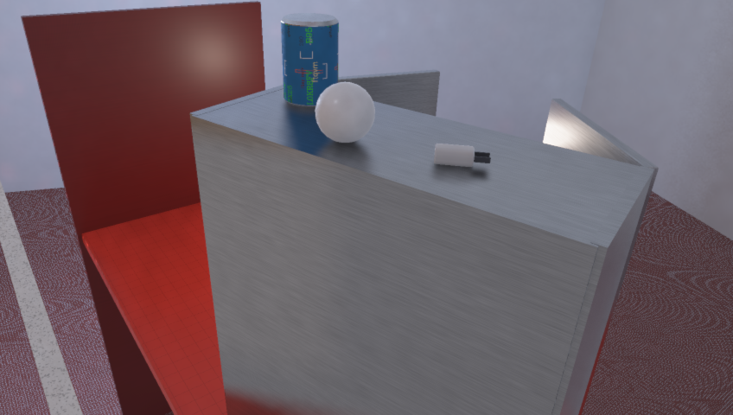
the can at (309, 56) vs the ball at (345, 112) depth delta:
111 millimetres
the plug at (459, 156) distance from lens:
564 millimetres
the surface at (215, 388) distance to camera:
1014 millimetres
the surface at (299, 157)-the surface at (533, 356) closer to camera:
the surface at (533, 356)
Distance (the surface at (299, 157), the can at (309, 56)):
161 millimetres
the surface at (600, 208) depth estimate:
501 millimetres
